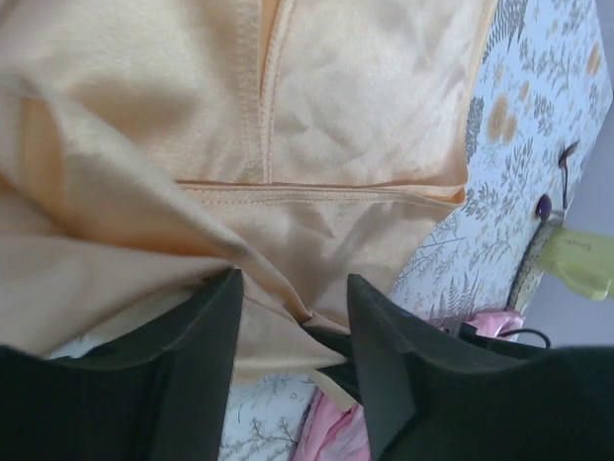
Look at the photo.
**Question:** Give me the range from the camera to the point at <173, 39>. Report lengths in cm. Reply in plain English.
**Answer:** That's 12.0 centimeters.

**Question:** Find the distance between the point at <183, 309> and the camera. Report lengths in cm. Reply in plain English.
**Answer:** Depth: 10.1 centimeters.

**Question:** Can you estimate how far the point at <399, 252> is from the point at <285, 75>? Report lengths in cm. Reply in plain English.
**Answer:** 15.6 centimeters

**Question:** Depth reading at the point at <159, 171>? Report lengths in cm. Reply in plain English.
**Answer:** Around 11.8 centimeters.

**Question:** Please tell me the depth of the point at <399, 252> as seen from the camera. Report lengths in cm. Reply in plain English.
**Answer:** It's roughly 27.0 centimeters from the lens.

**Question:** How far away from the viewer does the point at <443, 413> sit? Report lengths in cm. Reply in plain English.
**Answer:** About 5.5 centimeters.

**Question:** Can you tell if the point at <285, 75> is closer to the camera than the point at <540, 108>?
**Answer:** Yes

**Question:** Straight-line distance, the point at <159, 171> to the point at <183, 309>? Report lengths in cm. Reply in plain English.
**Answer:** They're about 4.4 centimeters apart.

